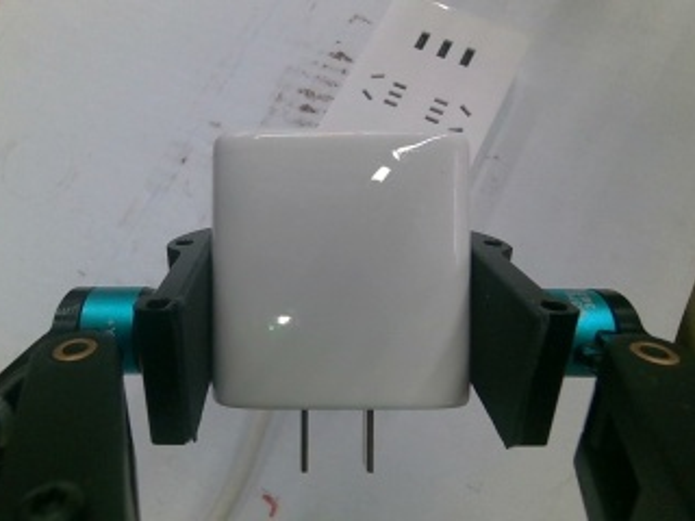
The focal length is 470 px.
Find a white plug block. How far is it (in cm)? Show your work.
Location: (439, 59)
Opposite edges: (358, 57), (496, 110)
Size in pixels = sqrt((496 - 358)^2 + (110 - 57)^2) = 148 px
Real size ≈ 8.5 cm
Depth = focal length * real size / size in pixels = 470 * 8.5 / 148 = 27.0 cm
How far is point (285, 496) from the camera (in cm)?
24.0
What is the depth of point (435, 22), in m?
0.28
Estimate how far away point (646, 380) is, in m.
0.06
